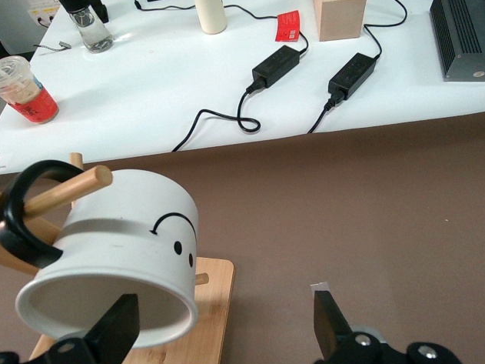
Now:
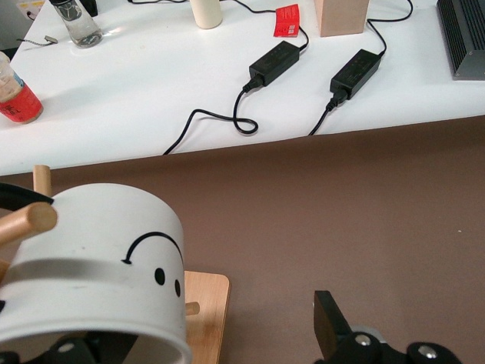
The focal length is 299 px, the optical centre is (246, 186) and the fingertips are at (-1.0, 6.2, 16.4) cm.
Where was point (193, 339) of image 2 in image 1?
[201, 317]
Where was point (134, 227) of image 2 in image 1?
[160, 206]
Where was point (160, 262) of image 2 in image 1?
[178, 237]
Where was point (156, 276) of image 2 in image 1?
[175, 247]
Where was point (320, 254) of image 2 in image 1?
[317, 243]
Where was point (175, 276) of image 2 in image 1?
[190, 250]
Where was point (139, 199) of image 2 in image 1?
[163, 184]
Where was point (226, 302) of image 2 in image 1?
[230, 284]
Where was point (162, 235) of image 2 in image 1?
[182, 217]
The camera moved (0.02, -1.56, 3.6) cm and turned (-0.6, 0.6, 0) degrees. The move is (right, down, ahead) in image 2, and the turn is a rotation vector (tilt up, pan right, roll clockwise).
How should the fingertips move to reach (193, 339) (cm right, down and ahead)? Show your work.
In image 1: (201, 317)
Lens distortion: small
Without the rotation = (201, 317) rotated by (0.6, -0.6, 0) degrees = (198, 313)
Parallax in y = 313 - 339 = -26 px
Pixels from centre = 313 - 186 = 127 px
Depth = (focal length · move down - pixels from centre · move ahead) / parallax = (299 · (-1.56) - 127 · 3.6) / (-26) = (-466.44 - 457.2) / (-26) = -923.64 / (-26) = 35.5 cm
Right of the camera ≈ -6.4 cm
Down from the camera ≈ 18.4 cm
From the fingertips = (right, down, depth) - fingertips = (-6.4, 18.4, 35.5) - (-1.0, 6.2, 16.4) = (-5.4, 12.2, 19.1) cm
If I closed now, would that point be between the fingertips? no
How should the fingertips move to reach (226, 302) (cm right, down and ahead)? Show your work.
In image 1: (230, 284)
Lens distortion: small
Without the rotation = (230, 284) rotated by (0.6, -0.6, 0) degrees = (227, 281)
Parallax in y = 281 - 302 = -21 px
Pixels from centre = 281 - 186 = 95 px
Depth = (focal length · move down - pixels from centre · move ahead) / parallax = (299 · (-1.56) - 95 · 3.6) / (-21) = (-466.44 - 342) / (-21) = -808.44 / (-21) = 38.5 cm
Right of the camera = (x - centre x) · depth / focal length = (226 - 246) · 38.5 / 299 = -2.6 cm
Down from the camera = (y - centre y) · depth / focal length = (302 - 186) · 38.5 / 299 = 14.9 cm
From the fingertips = (right, down, depth) - fingertips = (-2.6, 14.9, 38.5) - (-1.0, 6.2, 16.4) = (-1.6, 8.7, 22.1) cm
If I closed now, would that point be between the fingertips? no
